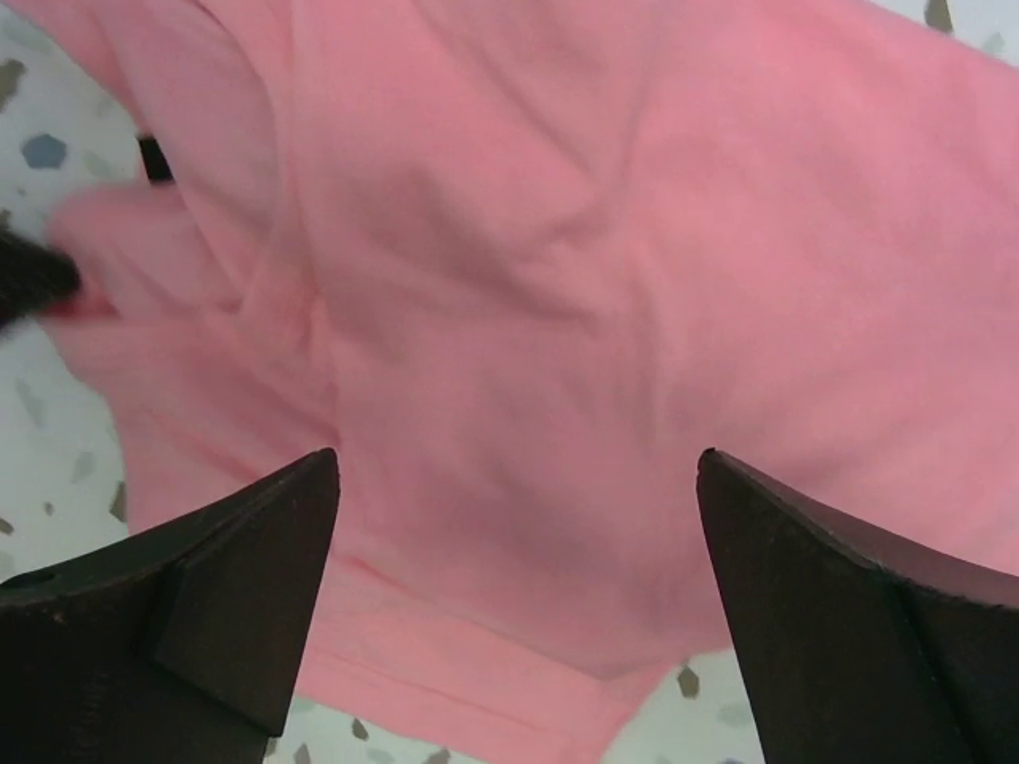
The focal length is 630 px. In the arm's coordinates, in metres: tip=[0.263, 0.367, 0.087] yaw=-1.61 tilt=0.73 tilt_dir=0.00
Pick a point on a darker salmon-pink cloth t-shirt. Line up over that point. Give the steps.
Darker salmon-pink cloth t-shirt: pixel (521, 253)
Spot straight below the gripper: (526, 412)
Error right in the image ≈ -0.002 m
Error up in the image ≈ 0.055 m
Image right, in the arm's axes = (cos(yaw), sin(yaw)) = (cos(-1.61), sin(-1.61)) = (-0.039, -0.999)
Image up, in the arm's axes = (-sin(yaw), cos(yaw)) = (0.999, -0.039)
Move = error right × image right + error up × image up = -0.002 × (-0.039, -0.999) + 0.055 × (0.999, -0.039) = (0.055, 0.000) m
Goal = tip + move = (0.263, 0.367) + (0.055, 0.000) = (0.318, 0.367) m
Length of the move = √(0.055² + 0.000²) = 0.055 m
Lined up to begin with (within 0.02 m)? 0.055 ≥ 0.02, so no
